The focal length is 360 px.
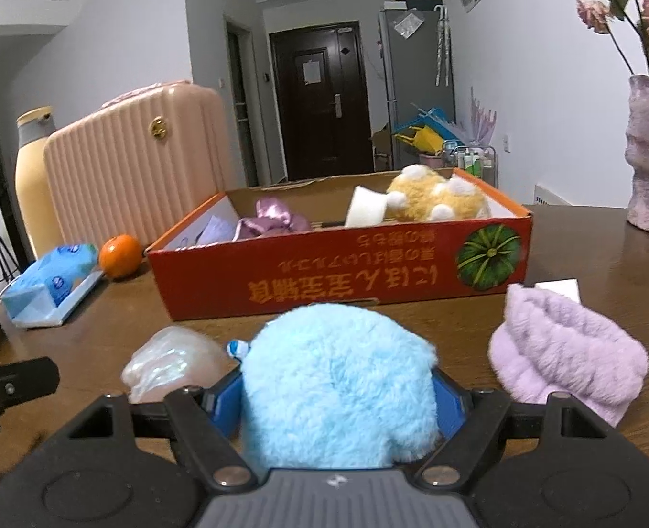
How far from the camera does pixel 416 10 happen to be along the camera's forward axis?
2.25 meters

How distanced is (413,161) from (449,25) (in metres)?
1.21

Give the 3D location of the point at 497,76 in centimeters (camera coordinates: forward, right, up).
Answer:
(151.1, 88.3, 99.8)

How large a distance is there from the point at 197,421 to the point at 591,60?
47.48 inches

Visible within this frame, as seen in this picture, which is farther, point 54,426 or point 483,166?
point 483,166

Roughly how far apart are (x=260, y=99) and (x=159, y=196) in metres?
3.79

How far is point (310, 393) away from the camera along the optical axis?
10.7cm

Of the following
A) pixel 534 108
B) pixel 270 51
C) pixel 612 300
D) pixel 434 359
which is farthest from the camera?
pixel 270 51

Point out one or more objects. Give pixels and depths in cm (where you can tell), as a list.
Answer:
- yellow plush toy [433, 196]: 28.9 cm
- white sponge [369, 205]: 30.8 cm
- shiny purple scrunchie [271, 220]: 32.6 cm
- red cardboard box [338, 272]: 27.4 cm
- lilac fluffy band [572, 363]
- fluffy blue plush ball [338, 382]: 11.2 cm

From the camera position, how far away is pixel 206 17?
7.837 ft

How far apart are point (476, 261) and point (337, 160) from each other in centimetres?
453.4

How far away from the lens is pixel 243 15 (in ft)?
10.40

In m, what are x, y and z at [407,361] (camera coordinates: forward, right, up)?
(0.120, 0.029, -0.034)

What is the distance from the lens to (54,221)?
0.50 metres

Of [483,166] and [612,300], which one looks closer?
[612,300]

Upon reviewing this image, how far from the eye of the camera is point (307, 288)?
281 mm

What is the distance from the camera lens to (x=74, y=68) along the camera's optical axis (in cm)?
224.5

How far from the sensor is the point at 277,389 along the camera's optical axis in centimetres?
11.0
